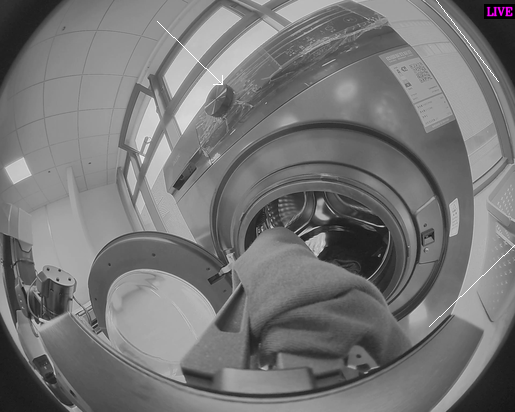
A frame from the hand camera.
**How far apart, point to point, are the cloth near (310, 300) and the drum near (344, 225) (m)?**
0.469 m

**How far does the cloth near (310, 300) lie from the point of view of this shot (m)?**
0.056 m

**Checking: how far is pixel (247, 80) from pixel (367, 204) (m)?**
0.244 m

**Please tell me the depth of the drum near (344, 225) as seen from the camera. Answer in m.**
0.435 m

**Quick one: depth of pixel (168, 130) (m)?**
1.304 m

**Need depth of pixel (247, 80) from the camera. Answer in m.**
0.165 m

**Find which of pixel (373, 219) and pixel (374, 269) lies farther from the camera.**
pixel (373, 219)

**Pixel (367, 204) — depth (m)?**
0.150 m

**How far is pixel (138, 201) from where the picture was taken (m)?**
2.715 m

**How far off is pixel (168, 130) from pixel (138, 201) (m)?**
2.455 m

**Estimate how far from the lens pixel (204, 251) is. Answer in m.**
0.303 m

